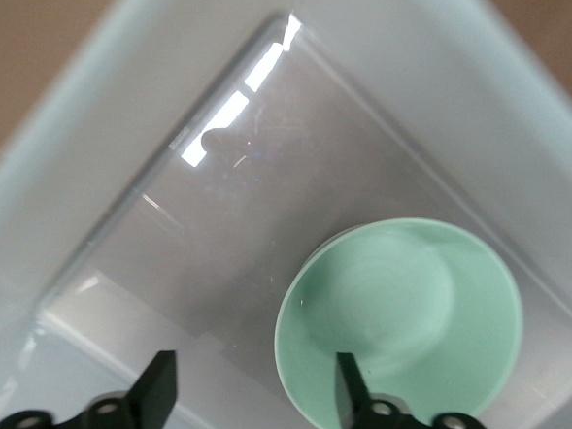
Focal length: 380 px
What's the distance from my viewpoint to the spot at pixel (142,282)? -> 214mm
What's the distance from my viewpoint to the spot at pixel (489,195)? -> 217mm
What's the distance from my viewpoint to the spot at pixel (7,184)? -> 105mm
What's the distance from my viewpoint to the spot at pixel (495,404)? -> 245mm
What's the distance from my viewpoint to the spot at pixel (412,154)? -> 209mm
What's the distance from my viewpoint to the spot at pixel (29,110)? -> 194mm
